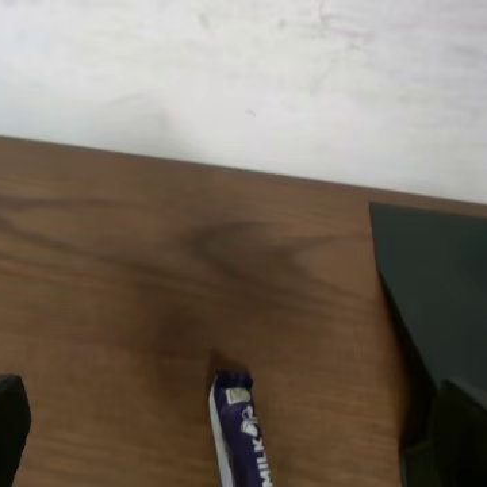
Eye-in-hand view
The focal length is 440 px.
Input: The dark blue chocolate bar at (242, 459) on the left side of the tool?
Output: No
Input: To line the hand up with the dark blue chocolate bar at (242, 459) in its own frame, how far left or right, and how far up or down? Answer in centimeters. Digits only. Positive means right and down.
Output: 1.1, 18.5
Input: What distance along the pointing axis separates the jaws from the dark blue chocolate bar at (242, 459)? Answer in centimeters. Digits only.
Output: 12.8
